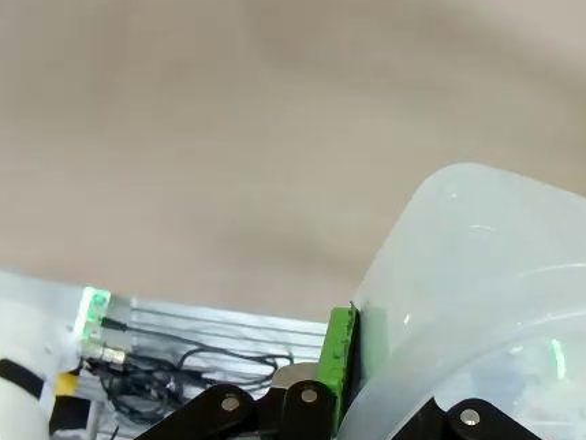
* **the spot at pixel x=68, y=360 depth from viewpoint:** 54.1 cm
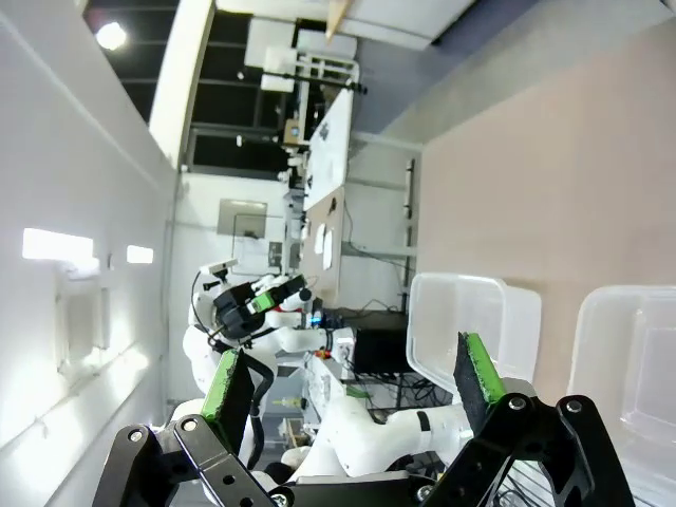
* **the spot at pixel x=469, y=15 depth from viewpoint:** 216.4 cm
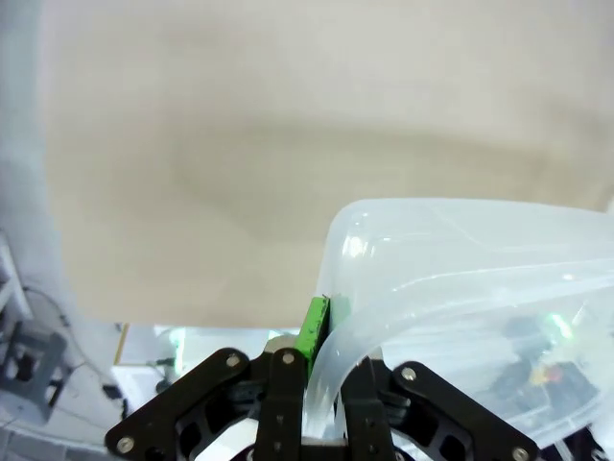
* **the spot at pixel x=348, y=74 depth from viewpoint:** 24.7 cm
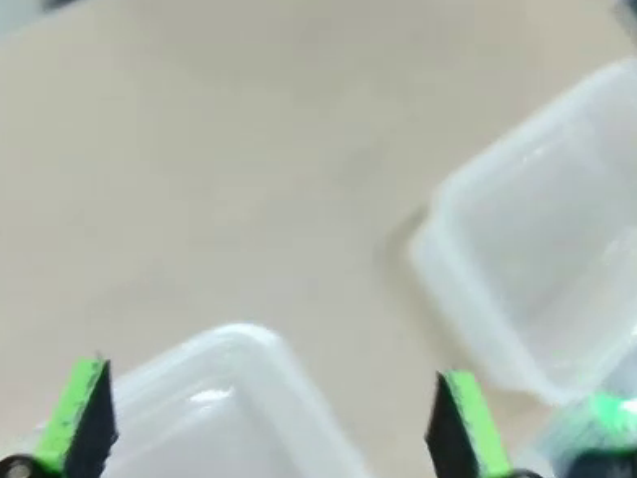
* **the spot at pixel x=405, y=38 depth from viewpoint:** 60.6 cm
